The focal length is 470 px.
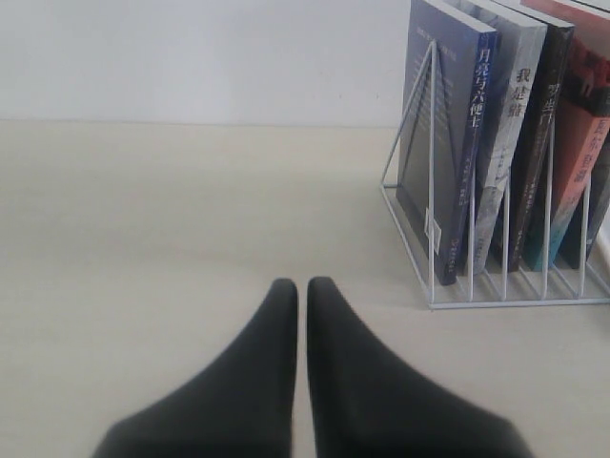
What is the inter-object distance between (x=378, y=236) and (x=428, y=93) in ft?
0.472

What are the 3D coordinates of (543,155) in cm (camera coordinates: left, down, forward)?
(-18.9, -4.1, 37.2)

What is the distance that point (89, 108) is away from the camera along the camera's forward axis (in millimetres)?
674

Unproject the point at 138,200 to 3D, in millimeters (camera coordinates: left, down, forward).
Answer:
(179, -8, 513)

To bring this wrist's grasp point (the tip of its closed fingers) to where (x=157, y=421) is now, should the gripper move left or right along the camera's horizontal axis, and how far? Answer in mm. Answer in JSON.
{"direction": "left", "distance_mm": 20}

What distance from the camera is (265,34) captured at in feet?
2.030

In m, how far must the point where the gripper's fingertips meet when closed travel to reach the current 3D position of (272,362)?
0.043

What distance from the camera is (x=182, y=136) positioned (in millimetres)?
650

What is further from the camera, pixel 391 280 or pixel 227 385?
pixel 391 280

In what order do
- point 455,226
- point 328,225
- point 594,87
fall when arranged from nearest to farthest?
1. point 594,87
2. point 455,226
3. point 328,225

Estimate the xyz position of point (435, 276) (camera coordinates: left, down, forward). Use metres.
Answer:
(-0.115, 0.060, 0.412)

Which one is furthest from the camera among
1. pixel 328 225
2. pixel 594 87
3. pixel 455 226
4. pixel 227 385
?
pixel 328 225

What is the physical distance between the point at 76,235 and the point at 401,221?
325mm

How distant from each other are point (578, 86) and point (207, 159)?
1.342ft

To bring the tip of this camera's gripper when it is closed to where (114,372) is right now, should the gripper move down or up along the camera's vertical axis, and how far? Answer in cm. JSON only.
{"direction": "down", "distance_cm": 8.2}

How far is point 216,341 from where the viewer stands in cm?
35.3

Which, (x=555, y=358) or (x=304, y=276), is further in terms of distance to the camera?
(x=304, y=276)

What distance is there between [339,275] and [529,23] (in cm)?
24.1

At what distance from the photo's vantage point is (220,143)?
0.636m

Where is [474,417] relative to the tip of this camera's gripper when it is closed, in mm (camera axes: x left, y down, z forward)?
(-21, -4, -57)

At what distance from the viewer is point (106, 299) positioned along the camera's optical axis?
15.29 inches

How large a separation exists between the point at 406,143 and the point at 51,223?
0.369m

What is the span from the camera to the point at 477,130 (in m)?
0.353

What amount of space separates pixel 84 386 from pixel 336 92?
487mm

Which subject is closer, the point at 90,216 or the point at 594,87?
the point at 594,87

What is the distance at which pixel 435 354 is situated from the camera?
1.139 feet

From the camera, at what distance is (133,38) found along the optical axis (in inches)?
24.52
